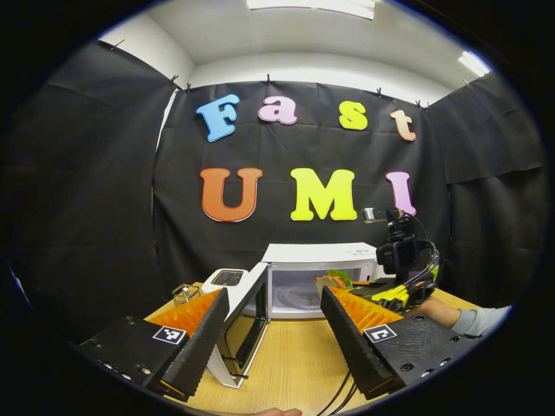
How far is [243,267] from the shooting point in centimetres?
86.4

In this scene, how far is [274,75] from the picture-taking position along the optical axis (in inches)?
37.28

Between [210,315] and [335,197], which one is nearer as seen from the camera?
[210,315]

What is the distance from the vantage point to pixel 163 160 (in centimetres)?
84.3

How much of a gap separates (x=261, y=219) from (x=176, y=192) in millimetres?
472

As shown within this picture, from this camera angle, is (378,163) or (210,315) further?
(378,163)

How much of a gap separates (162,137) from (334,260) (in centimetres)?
108.3

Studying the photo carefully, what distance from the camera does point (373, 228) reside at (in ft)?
2.844

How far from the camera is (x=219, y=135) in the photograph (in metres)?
0.910

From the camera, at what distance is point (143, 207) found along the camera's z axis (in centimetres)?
76.2

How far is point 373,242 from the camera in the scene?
33.79 inches

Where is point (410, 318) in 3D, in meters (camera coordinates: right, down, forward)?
(0.072, 0.068, 0.062)

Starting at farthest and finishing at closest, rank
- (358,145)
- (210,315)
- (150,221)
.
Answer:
(358,145)
(150,221)
(210,315)

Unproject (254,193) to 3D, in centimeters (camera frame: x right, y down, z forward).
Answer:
(-11.5, -8.2, 90.1)

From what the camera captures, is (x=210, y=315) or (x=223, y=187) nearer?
(x=210, y=315)

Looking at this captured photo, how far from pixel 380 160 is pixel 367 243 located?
52.8 cm

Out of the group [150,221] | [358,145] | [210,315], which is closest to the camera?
[210,315]

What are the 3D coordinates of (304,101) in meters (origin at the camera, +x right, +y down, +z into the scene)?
(0.163, -0.735, 0.943)

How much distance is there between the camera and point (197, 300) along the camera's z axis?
110mm

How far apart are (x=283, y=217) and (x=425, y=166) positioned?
3.200 ft

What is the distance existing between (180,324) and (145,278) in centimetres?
98.0

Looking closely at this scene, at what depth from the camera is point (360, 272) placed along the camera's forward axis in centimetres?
43.7

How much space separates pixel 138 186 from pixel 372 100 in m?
1.525
